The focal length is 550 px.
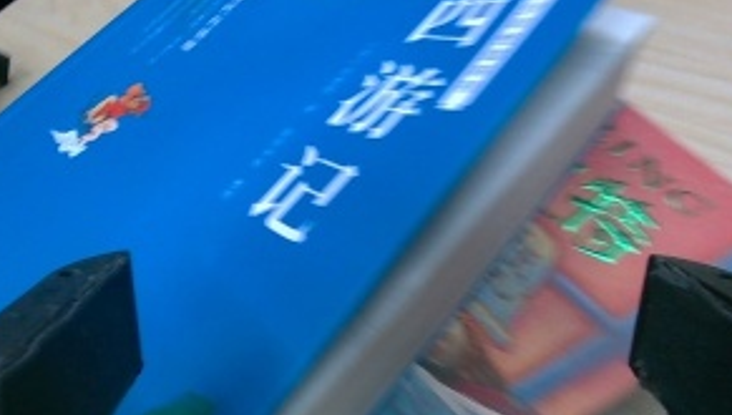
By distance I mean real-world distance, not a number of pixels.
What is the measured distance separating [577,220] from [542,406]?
53 millimetres

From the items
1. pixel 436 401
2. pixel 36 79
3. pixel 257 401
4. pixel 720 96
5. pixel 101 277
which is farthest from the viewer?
pixel 36 79

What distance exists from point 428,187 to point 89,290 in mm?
79

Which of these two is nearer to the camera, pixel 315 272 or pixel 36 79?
pixel 315 272

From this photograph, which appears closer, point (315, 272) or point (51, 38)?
point (315, 272)

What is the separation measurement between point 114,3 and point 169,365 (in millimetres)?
389

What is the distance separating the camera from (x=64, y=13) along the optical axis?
1.410 ft

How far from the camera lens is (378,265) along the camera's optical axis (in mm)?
120

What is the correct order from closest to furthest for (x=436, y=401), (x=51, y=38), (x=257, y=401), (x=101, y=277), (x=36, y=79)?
(x=101, y=277) < (x=257, y=401) < (x=436, y=401) < (x=36, y=79) < (x=51, y=38)

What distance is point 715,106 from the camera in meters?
0.250

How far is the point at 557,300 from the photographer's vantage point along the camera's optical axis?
0.464 feet

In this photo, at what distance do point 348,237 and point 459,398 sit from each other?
0.155 feet

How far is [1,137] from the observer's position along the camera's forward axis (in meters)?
0.205

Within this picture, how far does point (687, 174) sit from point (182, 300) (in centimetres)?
14.0

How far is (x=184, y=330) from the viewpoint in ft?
0.412

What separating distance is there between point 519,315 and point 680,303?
0.061 metres

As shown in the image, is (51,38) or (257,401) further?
(51,38)

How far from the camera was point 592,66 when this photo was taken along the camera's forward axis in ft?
0.496

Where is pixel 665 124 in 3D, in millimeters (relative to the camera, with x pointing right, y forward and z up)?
(131, 250, 36)

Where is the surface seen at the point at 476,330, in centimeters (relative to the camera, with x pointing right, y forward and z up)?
(2.8, 14.0, -3.2)

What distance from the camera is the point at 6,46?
0.421 meters

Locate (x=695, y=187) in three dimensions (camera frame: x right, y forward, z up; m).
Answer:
(0.089, 0.153, 0.005)

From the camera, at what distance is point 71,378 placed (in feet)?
0.218
